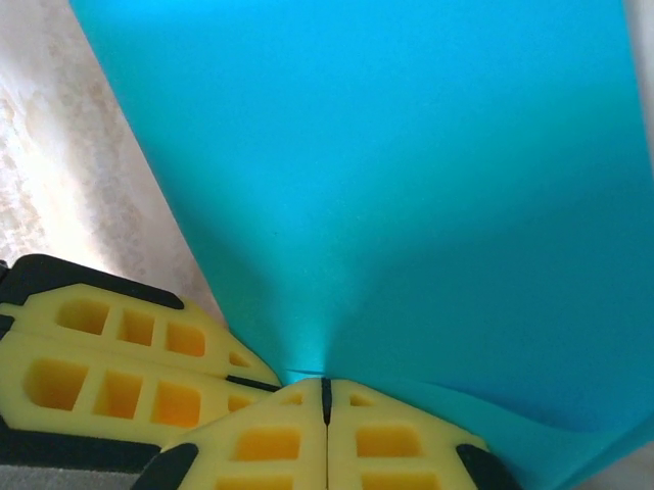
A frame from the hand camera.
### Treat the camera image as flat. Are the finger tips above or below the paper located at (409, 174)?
Below.

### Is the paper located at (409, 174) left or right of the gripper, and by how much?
Right by 0.012 m.

